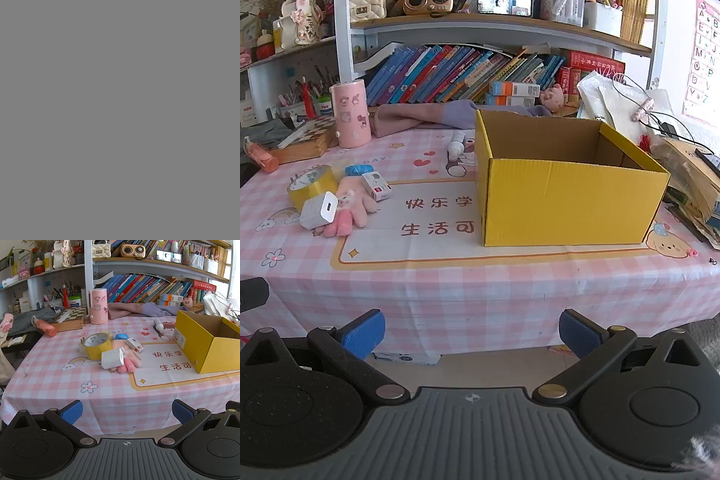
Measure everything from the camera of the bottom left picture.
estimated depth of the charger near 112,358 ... 13.0 in
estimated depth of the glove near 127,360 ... 14.0 in
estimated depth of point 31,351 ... 17.3 in
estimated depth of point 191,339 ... 14.2 in
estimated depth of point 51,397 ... 10.8 in
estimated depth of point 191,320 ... 13.8 in
